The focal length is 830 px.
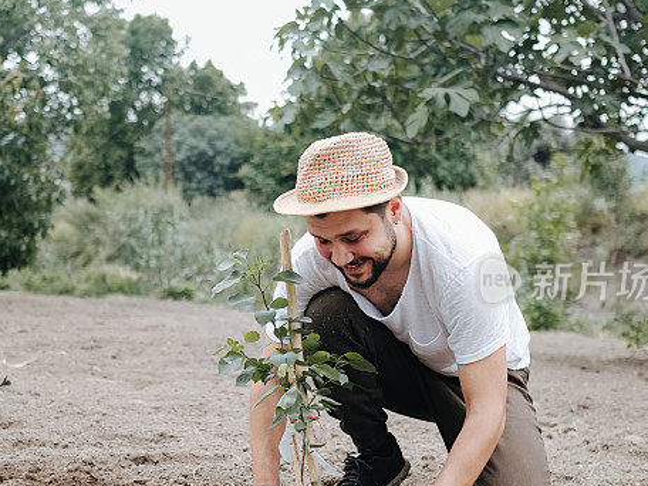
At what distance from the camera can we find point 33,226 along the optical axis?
421 inches

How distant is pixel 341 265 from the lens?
7.15 feet

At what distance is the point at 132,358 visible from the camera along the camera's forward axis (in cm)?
549

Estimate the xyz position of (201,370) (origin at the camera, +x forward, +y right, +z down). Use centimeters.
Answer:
(524, -78, 81)

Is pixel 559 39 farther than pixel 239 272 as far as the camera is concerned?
Yes

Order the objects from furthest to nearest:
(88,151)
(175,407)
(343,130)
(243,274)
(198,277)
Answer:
(88,151), (198,277), (343,130), (175,407), (243,274)

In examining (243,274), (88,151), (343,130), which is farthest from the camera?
(88,151)

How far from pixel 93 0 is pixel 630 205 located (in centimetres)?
1114

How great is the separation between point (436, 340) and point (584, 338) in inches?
265

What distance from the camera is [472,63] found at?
18.2 feet

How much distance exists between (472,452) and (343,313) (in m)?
0.64

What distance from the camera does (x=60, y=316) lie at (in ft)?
26.5

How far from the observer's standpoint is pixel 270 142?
71.3 feet

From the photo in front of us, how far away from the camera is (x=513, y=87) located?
5742 millimetres

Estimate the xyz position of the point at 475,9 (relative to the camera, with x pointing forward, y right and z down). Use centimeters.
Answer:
(493, 85, -133)

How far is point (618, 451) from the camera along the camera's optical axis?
369cm

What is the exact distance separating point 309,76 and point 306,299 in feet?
8.75

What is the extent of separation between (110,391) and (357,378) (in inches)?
79.6

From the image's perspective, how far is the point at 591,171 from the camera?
666cm

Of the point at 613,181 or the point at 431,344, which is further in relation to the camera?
the point at 613,181

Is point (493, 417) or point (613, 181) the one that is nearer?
point (493, 417)

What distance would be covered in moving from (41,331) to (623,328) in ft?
21.1

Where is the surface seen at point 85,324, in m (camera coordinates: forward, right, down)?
(7.38, -2.17, 0.74)
